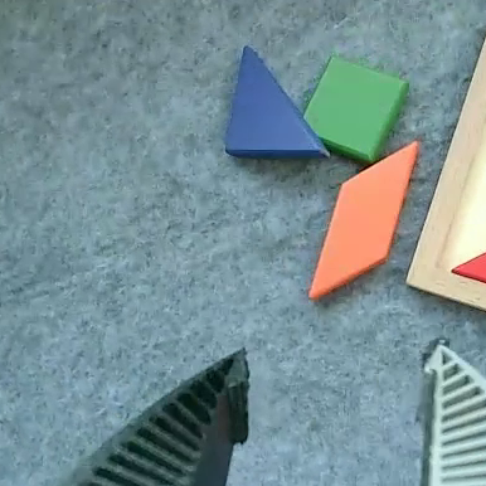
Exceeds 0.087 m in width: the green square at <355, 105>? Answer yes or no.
No.
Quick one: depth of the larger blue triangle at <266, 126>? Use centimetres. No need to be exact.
23 cm.
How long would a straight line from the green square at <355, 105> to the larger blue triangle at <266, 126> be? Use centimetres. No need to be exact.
4 cm.
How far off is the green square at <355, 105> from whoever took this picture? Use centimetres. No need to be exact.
23 cm.
